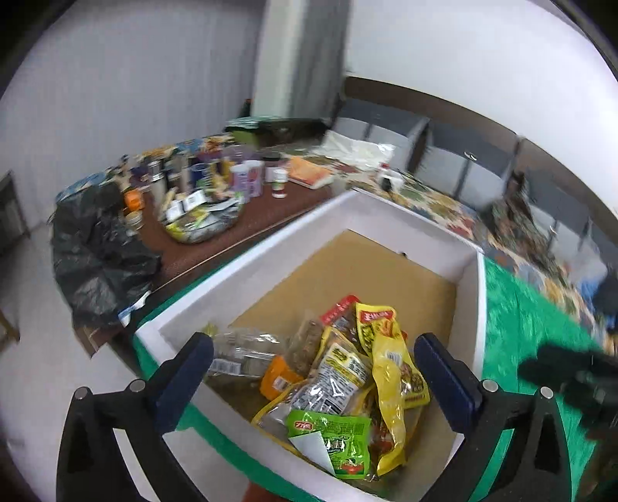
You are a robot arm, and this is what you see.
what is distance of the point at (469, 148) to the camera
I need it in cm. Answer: About 101.4 centimetres
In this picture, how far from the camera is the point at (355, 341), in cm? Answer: About 30.2 centimetres
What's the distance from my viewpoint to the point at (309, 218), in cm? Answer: About 36.7 centimetres
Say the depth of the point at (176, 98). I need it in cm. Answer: About 170.5 centimetres
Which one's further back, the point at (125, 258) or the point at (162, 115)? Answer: The point at (162, 115)
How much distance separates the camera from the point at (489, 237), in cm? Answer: About 86.7 centimetres
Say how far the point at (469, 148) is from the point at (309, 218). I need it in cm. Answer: About 124.6 centimetres
